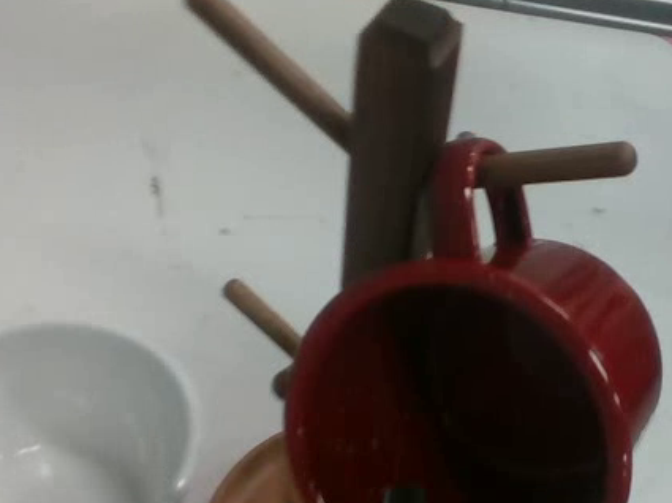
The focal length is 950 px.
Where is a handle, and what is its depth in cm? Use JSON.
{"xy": [465, 195], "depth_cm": 26.1}
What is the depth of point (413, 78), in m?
0.247
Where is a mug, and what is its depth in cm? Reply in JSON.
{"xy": [471, 432], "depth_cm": 33.5}
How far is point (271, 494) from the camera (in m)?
0.503
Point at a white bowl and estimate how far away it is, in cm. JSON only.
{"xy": [59, 464], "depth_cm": 50.6}
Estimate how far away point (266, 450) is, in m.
0.512
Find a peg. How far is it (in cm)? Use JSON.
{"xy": [558, 163], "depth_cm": 25.6}
